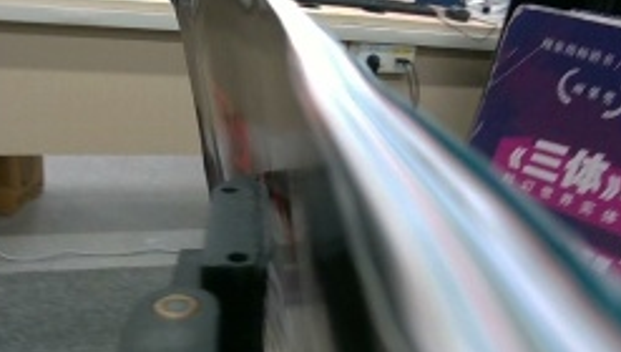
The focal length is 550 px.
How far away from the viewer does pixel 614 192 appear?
0.715 ft

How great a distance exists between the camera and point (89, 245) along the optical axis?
5.232ft

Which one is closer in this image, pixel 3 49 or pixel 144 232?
pixel 3 49

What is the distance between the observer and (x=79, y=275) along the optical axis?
1454 mm

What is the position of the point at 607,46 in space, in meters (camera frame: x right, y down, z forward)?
(0.114, -0.050, 0.222)

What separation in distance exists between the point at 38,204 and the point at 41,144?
1.603 ft

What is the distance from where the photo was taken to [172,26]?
1.305 metres

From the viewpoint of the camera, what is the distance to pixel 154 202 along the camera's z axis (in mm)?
1917

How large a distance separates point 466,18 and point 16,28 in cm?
125.5

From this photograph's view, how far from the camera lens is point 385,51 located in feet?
5.081

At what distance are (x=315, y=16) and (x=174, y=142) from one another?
1.677ft

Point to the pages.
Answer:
(378, 207)

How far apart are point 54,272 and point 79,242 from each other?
169mm

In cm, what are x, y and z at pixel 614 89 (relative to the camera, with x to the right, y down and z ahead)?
(11.5, -3.3, 22.0)

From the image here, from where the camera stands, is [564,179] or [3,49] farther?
[3,49]

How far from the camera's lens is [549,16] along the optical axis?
0.239 metres

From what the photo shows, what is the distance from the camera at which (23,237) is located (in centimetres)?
156.7

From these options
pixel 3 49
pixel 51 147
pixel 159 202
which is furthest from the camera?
pixel 159 202
